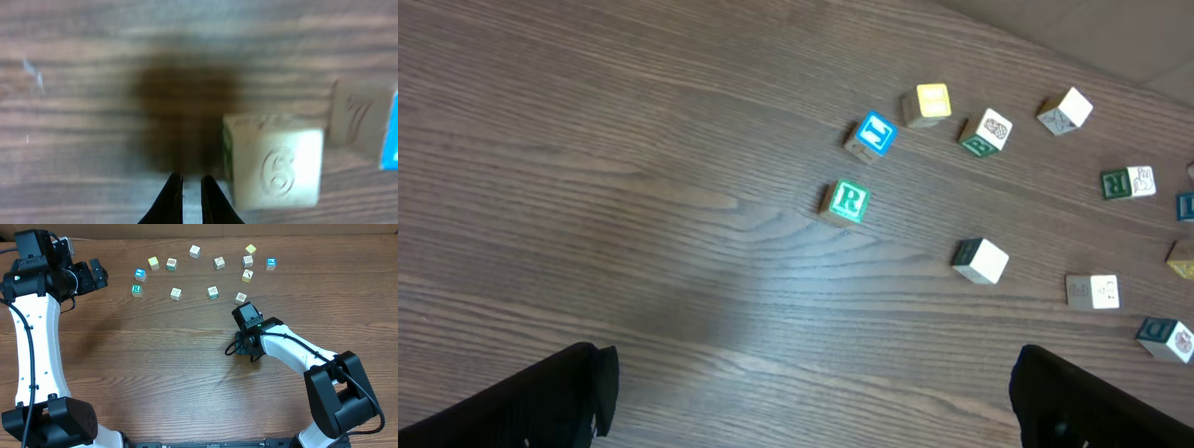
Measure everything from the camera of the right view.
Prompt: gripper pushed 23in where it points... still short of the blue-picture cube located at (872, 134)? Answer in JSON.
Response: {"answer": false}

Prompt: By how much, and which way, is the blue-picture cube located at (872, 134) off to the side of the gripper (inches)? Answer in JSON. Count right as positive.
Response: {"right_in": 2.5}

